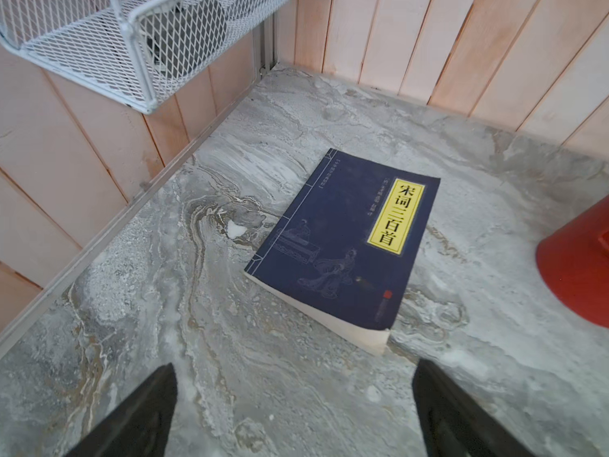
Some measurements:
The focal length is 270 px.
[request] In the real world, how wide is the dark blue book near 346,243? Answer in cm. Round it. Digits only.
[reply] 13
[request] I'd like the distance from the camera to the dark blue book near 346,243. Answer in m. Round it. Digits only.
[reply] 0.25
